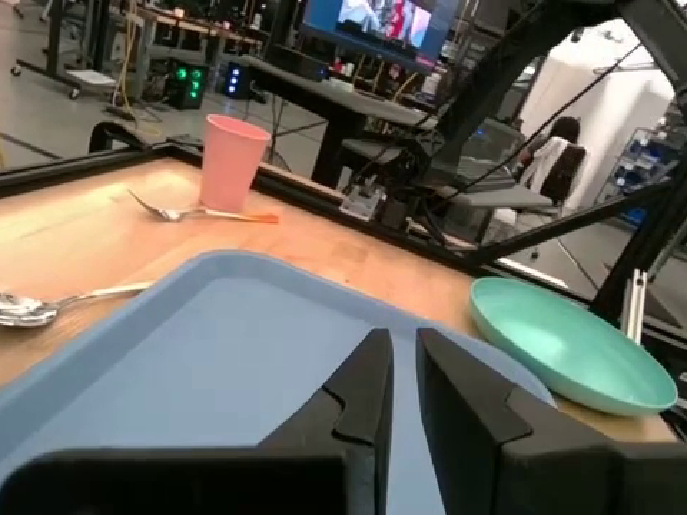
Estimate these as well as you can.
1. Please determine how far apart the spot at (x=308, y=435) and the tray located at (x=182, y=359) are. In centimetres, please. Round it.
About 30 cm, straight-line.
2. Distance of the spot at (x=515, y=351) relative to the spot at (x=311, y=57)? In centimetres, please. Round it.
My estimate is 100 cm.
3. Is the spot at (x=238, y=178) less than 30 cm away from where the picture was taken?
no
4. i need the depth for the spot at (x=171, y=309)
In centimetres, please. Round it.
Depth: 37 cm.
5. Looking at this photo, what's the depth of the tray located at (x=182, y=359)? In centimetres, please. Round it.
Estimated at 34 cm.
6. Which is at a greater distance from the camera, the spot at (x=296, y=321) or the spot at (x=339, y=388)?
The spot at (x=296, y=321) is further away.
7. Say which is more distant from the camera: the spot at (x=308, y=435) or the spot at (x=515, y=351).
My answer is the spot at (x=515, y=351).
